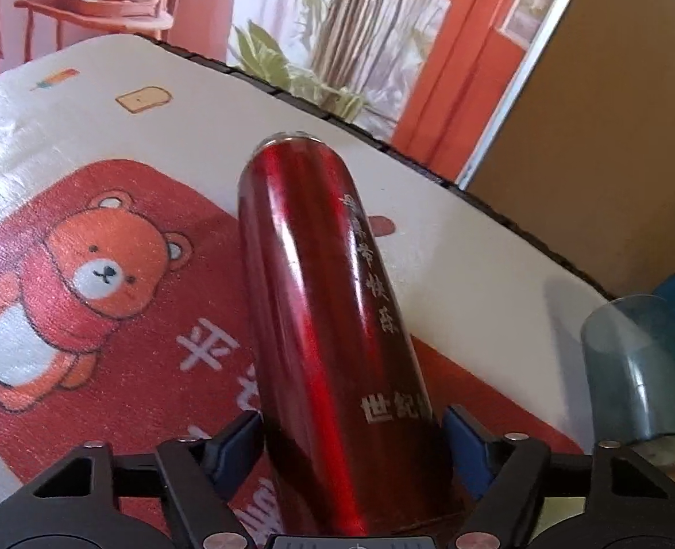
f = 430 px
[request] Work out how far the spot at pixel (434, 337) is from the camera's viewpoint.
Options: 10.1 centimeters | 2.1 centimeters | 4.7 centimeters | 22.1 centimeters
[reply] 22.1 centimeters
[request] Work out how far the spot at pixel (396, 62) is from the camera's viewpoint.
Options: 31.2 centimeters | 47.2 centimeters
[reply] 47.2 centimeters
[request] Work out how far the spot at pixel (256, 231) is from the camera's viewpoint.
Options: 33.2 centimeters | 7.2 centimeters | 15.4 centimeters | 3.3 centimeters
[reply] 15.4 centimeters
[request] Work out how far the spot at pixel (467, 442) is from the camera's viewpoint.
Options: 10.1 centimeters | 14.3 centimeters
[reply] 10.1 centimeters
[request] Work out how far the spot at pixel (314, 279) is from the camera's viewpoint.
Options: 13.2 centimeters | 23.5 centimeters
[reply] 13.2 centimeters
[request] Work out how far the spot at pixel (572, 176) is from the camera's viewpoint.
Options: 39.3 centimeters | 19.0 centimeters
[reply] 39.3 centimeters
